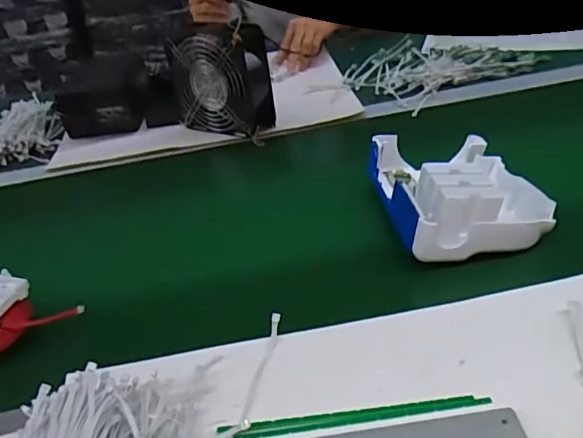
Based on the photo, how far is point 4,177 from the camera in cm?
81.0

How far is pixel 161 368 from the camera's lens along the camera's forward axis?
41.3cm

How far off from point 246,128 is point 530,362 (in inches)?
19.14

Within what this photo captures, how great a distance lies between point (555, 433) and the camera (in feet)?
1.207

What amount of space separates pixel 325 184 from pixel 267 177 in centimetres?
8.8

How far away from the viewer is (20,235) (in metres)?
0.777

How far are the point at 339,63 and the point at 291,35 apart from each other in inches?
3.97

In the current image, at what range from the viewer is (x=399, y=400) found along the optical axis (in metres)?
0.400

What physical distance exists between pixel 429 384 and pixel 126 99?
657mm

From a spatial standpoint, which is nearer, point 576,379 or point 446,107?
point 576,379

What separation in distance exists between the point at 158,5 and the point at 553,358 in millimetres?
1984

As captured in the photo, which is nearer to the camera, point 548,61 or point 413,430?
point 413,430

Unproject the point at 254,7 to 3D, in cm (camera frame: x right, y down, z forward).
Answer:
(-8.4, -48.3, 121.8)

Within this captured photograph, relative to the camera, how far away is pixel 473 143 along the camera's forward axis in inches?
24.52

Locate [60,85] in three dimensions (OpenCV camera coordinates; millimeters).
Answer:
(-847, -487, 1947)

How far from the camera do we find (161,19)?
1955 millimetres

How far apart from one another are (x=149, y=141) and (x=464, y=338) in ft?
1.887

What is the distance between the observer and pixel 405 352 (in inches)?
16.80

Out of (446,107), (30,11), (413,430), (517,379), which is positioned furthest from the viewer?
(30,11)

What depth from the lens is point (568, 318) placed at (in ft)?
1.401

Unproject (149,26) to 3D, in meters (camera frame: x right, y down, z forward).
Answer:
(-0.515, -0.701, 1.934)

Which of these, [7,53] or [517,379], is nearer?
[517,379]

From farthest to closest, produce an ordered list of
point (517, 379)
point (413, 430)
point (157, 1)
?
1. point (157, 1)
2. point (517, 379)
3. point (413, 430)
